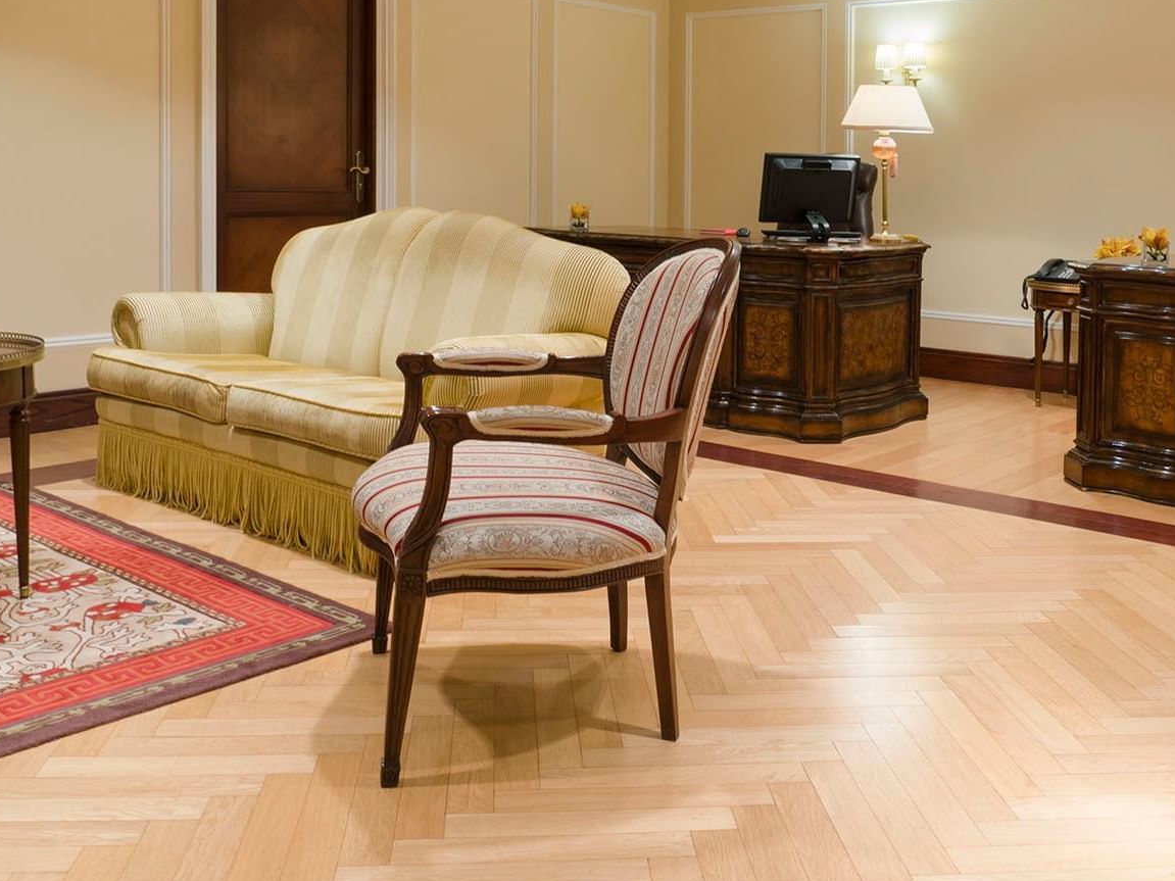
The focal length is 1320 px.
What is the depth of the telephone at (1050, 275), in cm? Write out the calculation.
Edge pixels: (1021, 294), (1078, 268)
True size across the line of sight ~ 34.2 cm
Apparent size = sqrt((1078 - 1021)**2 + (294 - 268)**2) = 63 px
Distance = focal length * true size / apparent size = 1320 * 34.2 / 63 = 716.6 cm
